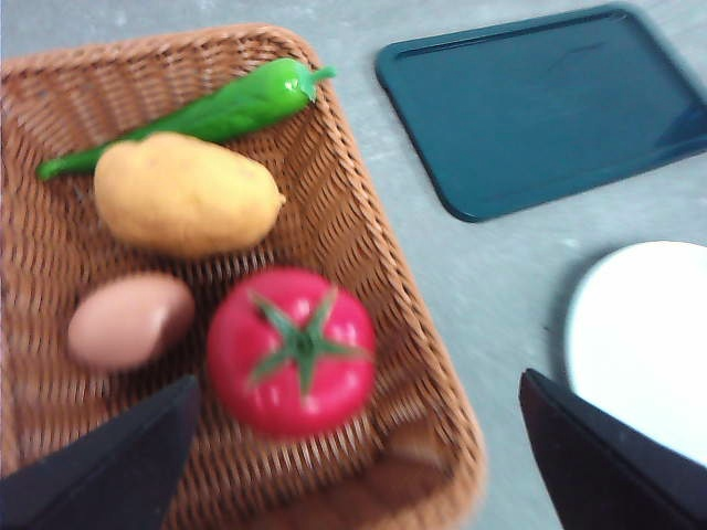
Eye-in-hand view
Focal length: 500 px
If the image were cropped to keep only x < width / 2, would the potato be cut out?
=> no
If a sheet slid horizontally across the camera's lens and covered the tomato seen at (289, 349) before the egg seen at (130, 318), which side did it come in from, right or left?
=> right
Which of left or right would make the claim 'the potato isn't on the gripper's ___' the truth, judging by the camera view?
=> right
